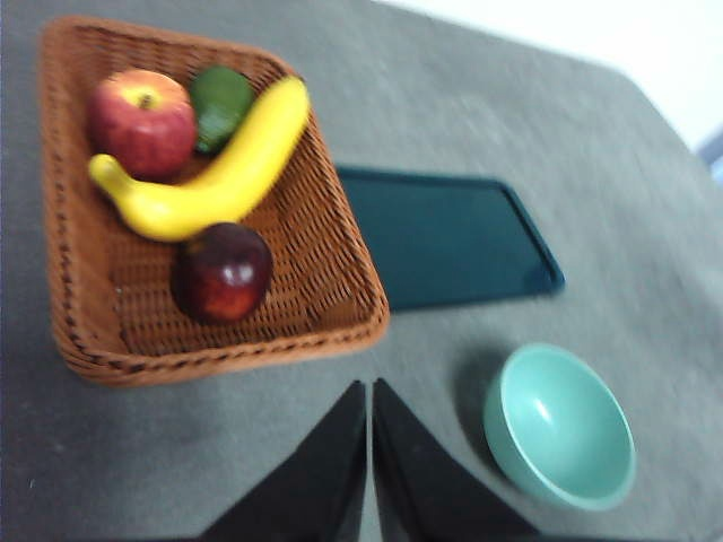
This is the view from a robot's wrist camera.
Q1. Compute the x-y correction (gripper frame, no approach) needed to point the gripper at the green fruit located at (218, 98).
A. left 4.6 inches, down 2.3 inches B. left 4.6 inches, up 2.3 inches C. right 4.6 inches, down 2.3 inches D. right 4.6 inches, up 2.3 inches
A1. B.

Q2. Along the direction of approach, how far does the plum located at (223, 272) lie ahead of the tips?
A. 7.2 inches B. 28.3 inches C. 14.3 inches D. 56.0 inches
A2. A.

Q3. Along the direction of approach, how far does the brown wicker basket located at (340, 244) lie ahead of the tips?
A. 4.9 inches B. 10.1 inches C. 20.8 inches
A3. B.

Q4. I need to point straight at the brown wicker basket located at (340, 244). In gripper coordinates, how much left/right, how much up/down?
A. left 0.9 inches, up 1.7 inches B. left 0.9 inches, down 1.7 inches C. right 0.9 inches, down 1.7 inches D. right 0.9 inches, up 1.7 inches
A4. B.

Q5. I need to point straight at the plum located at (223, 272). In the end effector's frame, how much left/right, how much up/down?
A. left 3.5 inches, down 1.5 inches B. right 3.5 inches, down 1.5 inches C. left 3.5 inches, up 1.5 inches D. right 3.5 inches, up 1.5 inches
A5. A.

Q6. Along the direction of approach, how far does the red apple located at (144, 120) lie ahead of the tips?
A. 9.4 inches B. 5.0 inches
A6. A.

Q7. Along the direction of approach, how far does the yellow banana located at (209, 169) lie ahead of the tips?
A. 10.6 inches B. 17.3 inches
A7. A.

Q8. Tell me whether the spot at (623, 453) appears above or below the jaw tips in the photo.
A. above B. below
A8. B.

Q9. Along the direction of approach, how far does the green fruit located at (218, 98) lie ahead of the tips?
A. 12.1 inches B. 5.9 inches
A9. A.

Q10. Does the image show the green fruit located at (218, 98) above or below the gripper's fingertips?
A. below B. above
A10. B.

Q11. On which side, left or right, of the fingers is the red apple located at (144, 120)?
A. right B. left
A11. B.

